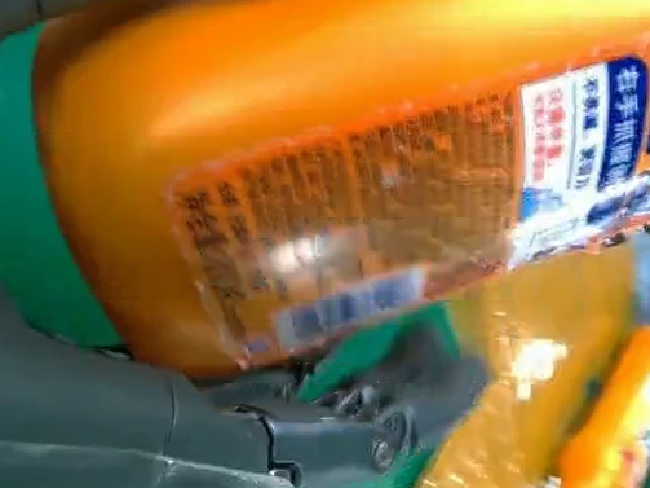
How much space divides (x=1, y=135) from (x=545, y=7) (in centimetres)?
18.8

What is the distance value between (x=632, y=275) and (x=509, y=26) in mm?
660

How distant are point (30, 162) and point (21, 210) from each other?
18 mm

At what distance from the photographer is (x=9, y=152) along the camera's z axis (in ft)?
0.68

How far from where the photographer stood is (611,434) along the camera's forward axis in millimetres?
525

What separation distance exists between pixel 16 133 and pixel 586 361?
0.57 meters

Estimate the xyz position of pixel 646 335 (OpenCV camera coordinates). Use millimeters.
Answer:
(364, 104, 612)

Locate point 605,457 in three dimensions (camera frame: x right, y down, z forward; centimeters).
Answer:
(26.6, 20.2, 51.0)

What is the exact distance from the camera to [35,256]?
0.703ft

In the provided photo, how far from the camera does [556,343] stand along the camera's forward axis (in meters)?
0.53

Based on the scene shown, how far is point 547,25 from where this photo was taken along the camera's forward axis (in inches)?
3.76

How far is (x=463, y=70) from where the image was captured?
0.310 feet

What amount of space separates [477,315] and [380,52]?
1.189ft

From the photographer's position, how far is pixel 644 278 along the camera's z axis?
2.218ft

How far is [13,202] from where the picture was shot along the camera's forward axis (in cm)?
20.8

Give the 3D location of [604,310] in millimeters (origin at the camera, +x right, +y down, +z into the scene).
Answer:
(311, 74, 608)

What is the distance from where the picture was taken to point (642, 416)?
1.772ft
